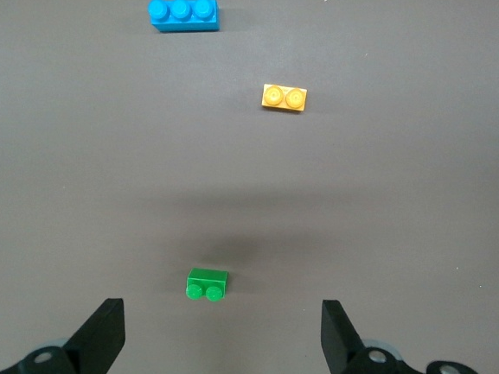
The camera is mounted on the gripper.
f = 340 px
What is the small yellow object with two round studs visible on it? A yellow toy building brick.
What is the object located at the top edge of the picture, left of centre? It is a blue toy building brick.
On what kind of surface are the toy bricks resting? The toy bricks are resting on a plain grey surface.
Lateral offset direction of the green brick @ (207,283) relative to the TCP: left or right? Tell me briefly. Going by the photo, left.
